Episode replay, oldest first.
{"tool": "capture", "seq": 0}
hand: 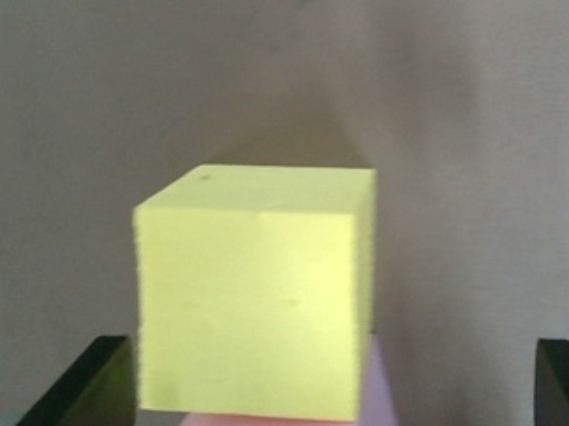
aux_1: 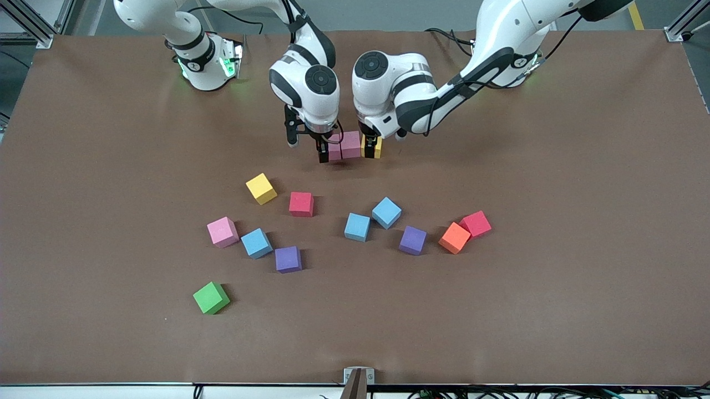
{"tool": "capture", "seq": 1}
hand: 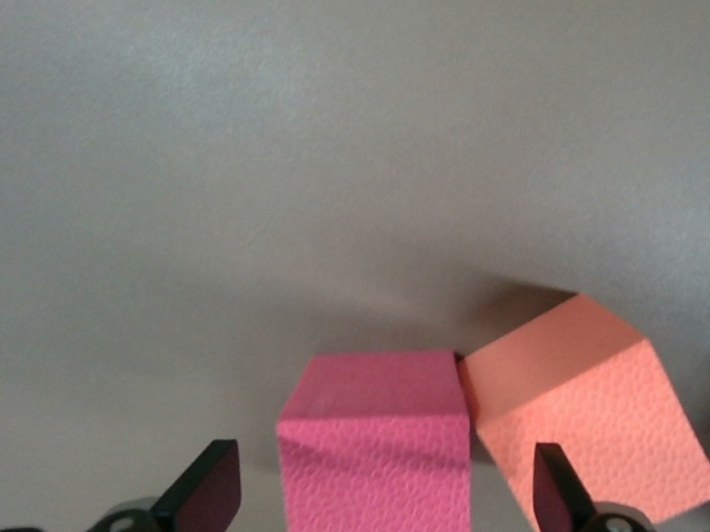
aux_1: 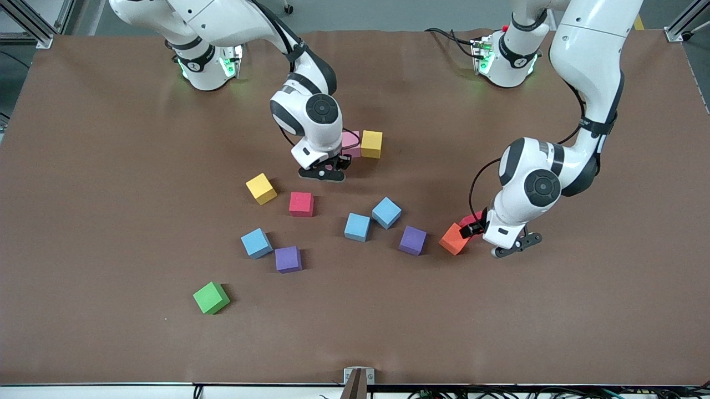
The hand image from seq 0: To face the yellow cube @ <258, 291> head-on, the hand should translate 2.3 cm left and 1.3 cm up.
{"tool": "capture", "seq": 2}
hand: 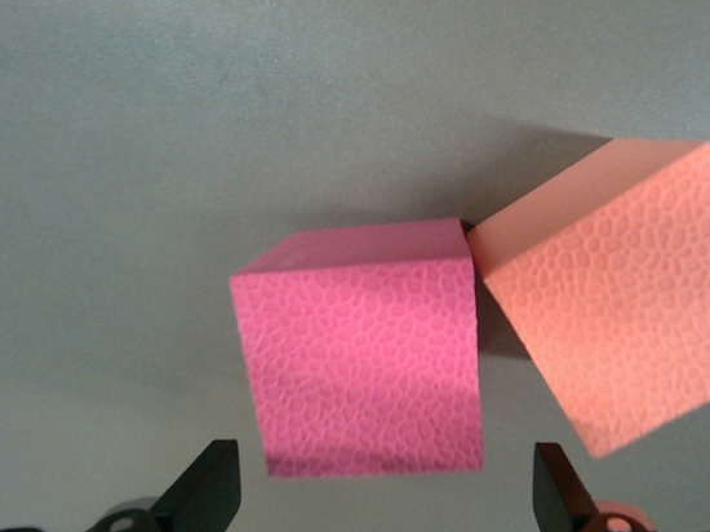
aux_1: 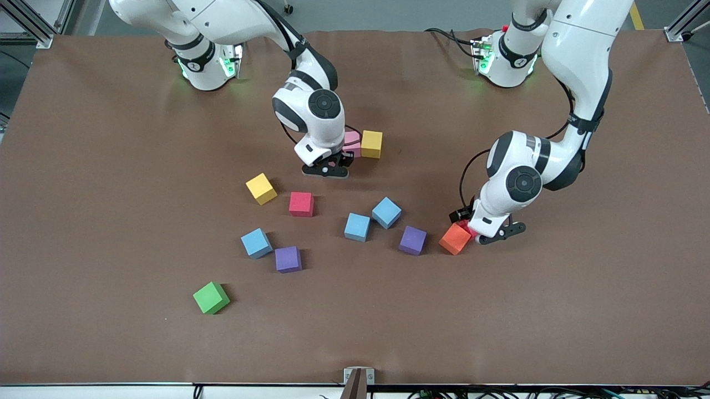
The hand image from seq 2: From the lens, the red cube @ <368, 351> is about 12.6 cm away.
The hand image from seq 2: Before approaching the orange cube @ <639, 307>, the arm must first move 6.4 cm right and 5.9 cm up.
